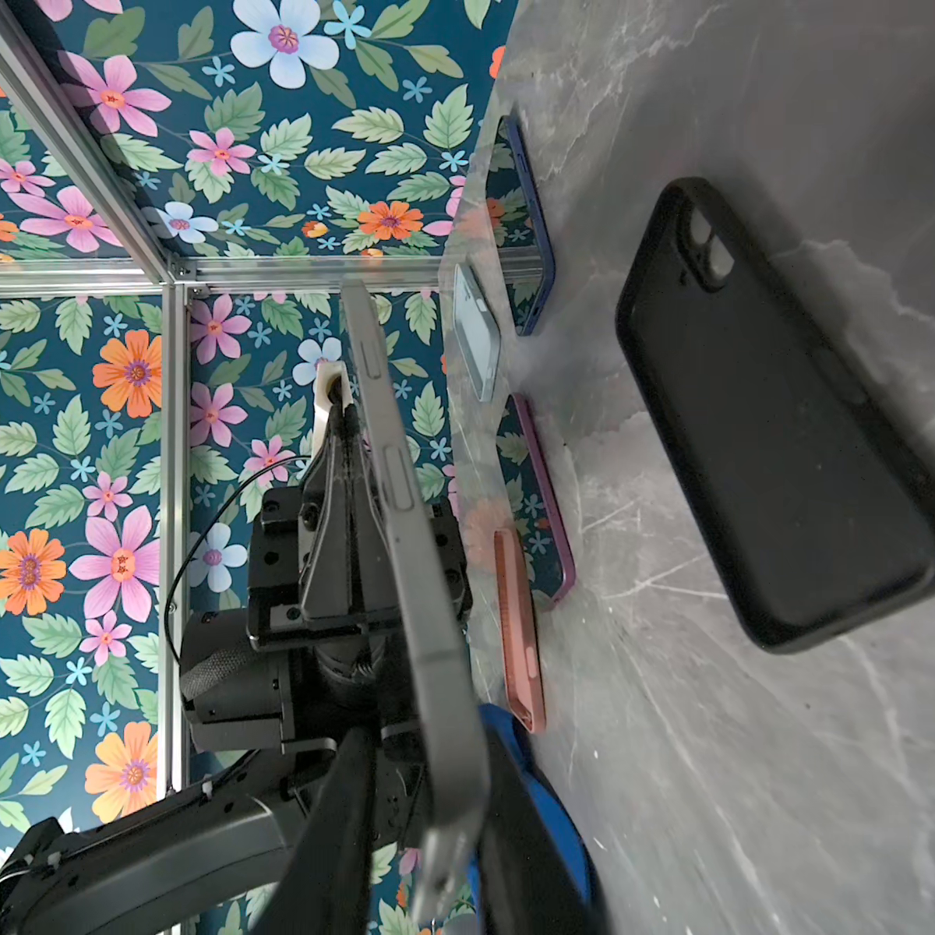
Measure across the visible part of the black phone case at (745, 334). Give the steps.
True span ≈ 15.1 cm
Endpoints: (676, 180), (874, 619)
Span in the image = √((874 - 676)² + (619 - 180)²) = 482 px
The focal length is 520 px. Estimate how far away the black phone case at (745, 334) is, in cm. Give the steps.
Depth = focal length × true span / span in the image = 520 × 15.1 / 482 = 16.3 cm
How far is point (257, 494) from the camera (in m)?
0.754
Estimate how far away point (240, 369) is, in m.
0.775
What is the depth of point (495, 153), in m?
0.415
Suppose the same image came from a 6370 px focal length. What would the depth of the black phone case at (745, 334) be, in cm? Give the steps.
Depth = focal length × true span / span in the image = 6370 × 15.1 / 482 = 199.6 cm
